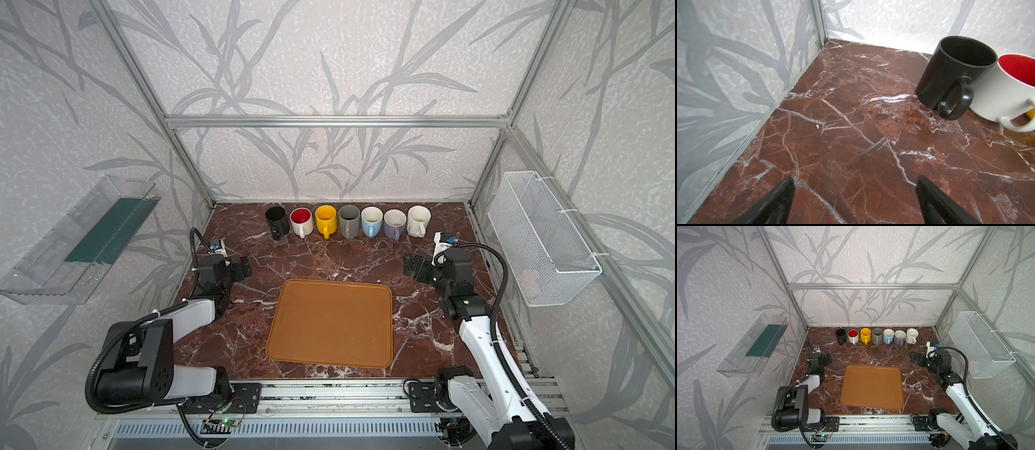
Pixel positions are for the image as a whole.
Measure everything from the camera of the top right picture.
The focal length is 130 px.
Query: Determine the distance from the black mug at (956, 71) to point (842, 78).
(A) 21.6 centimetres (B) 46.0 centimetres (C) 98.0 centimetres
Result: A
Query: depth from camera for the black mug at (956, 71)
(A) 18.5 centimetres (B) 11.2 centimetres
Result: A
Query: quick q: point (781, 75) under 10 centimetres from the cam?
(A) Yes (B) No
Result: B
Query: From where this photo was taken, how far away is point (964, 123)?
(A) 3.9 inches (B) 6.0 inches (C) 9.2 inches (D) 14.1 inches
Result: C
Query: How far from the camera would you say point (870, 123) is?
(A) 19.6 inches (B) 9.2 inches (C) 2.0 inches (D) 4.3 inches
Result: B
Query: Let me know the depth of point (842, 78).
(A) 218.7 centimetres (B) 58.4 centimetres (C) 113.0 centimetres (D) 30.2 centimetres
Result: D
